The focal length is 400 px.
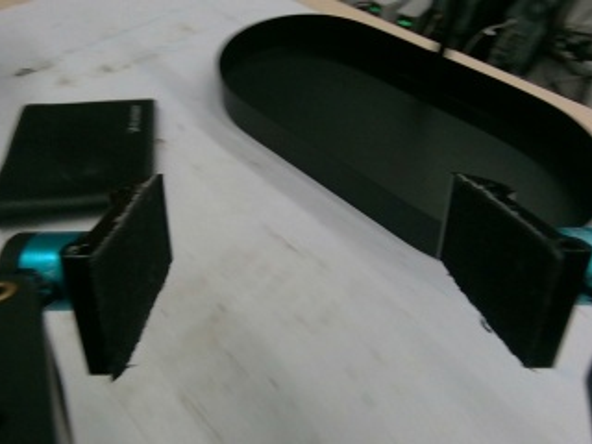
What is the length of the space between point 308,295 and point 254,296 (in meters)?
0.029

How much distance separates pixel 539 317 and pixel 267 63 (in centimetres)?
33.3

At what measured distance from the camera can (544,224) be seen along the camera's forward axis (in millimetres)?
84

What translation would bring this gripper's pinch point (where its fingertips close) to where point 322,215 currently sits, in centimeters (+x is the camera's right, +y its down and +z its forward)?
(1.4, -1.1, 14.3)

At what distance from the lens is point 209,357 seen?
19.5 centimetres

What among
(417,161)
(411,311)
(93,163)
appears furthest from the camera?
(417,161)

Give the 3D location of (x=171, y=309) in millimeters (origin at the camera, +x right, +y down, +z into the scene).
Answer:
(-66, 47, 210)

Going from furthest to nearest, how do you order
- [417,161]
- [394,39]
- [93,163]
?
[394,39] → [417,161] → [93,163]

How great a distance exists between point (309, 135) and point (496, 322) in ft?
0.755

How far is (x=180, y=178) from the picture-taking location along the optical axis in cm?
27.0

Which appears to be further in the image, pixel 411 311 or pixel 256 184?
pixel 256 184

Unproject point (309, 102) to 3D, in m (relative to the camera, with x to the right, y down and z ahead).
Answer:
(0.011, -0.097, 0.328)

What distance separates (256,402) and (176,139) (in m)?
0.195

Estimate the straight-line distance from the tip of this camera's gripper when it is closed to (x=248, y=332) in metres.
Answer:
0.108

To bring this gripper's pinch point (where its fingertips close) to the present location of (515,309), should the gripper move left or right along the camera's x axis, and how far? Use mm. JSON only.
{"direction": "right", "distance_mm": 43}

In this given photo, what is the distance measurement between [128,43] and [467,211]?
0.389 metres

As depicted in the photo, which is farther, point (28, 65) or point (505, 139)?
point (28, 65)

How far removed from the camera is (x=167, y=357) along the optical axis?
7.64 inches

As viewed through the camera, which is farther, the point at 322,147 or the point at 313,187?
the point at 322,147

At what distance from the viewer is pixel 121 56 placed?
1.202 feet

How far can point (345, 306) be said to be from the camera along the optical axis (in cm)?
21.7

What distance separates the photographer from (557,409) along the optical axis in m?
0.191

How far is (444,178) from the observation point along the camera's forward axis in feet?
0.912

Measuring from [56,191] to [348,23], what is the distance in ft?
0.921

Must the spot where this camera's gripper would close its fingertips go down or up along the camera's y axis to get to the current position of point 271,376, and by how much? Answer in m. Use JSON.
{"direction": "down", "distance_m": 0.068}

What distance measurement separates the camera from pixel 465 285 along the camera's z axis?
10.4cm

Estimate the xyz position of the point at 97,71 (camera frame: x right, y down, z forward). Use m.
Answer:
(-0.179, -0.136, 0.350)
